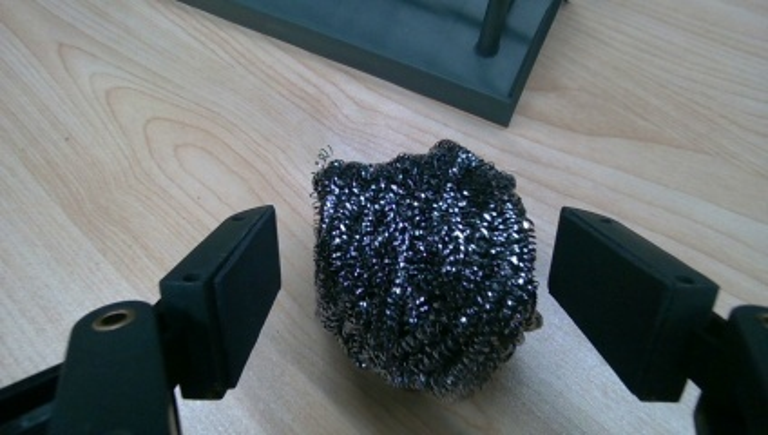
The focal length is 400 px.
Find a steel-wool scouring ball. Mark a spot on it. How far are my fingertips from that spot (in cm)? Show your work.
Where the fingertips would meet: at (414, 240), depth: about 11.2 cm
Steel-wool scouring ball: at (424, 249), depth: about 8.6 cm
Ahead = object depth - fingertip depth = 8.6 - 11.2 = -2.6 cm
Right of the fingertips: about 0.0 cm
Down from the fingertips: about 0.0 cm
Distance = sqrt(ahead^2 + right^2 + down^2) = sqrt((-2.6)^2 + 0.0^2 + 0.0^2) = 2.6 cm
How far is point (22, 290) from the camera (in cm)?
13.5
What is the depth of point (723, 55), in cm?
17.7
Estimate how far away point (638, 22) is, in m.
0.189
